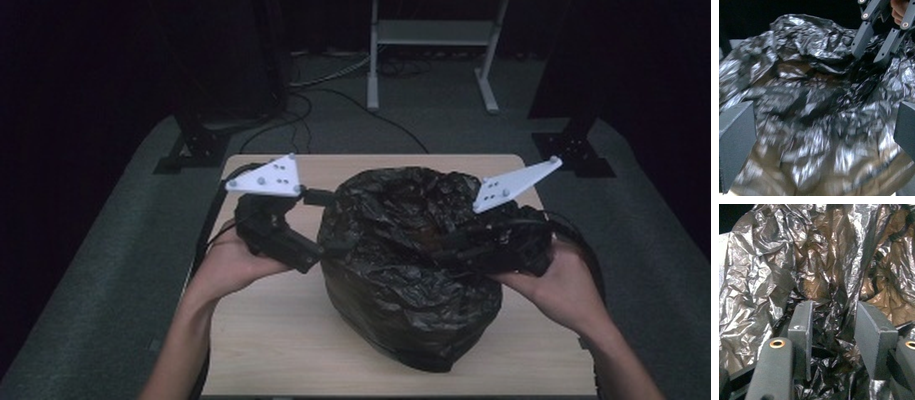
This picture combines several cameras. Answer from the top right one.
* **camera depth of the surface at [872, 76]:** 231 mm
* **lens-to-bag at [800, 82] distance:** 288 mm
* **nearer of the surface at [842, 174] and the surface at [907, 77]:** the surface at [842, 174]
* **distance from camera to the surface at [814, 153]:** 130 mm
